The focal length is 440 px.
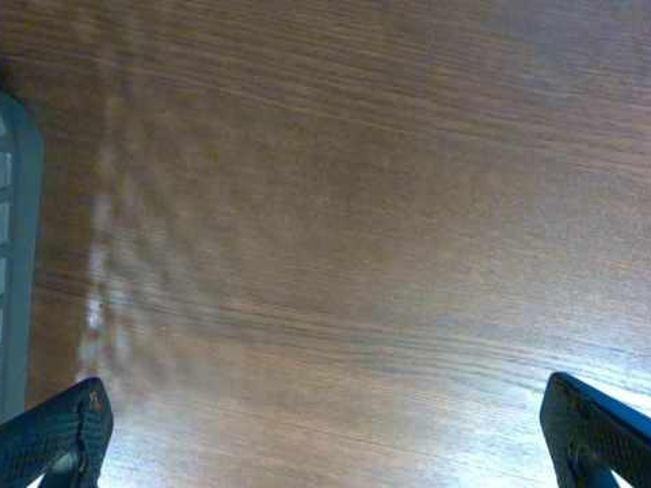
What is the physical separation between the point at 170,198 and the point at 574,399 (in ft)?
0.948

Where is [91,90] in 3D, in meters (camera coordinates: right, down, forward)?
(-0.163, -0.107, 0.307)

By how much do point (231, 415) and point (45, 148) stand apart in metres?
0.243

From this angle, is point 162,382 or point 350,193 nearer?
point 350,193

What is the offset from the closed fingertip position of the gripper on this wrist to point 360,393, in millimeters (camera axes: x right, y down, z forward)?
(26, 79, 237)

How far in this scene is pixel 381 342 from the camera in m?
0.322

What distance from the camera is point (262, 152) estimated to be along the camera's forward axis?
30.3 cm

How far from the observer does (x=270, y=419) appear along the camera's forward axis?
0.344 m

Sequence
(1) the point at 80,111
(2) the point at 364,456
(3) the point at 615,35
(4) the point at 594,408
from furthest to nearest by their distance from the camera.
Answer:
(2) the point at 364,456 > (1) the point at 80,111 > (3) the point at 615,35 > (4) the point at 594,408

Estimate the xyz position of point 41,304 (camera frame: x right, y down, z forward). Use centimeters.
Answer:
(-22.2, 4.7, 34.3)

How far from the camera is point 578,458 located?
3.20 inches

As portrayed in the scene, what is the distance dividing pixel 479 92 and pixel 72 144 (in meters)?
0.284

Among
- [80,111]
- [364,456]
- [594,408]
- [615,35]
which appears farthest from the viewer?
[364,456]

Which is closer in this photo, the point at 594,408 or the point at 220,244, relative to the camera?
the point at 594,408

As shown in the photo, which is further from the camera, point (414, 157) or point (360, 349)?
point (360, 349)

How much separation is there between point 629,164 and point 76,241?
1.280ft

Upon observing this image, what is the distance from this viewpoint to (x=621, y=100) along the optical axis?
0.898 feet

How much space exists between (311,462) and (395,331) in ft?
0.427

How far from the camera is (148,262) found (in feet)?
1.075

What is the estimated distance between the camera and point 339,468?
34.6 cm

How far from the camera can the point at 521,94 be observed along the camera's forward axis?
27.9 cm

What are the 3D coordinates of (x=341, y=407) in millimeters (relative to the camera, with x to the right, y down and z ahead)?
(12, 125, 336)

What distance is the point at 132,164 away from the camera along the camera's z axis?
31.4cm

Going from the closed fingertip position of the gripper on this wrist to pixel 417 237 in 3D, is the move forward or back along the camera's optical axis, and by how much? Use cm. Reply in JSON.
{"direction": "forward", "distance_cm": 20.9}

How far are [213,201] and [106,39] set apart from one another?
130 mm

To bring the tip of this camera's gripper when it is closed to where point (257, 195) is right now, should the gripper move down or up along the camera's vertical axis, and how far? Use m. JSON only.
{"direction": "up", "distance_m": 0.068}

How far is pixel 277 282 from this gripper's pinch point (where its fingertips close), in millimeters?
228
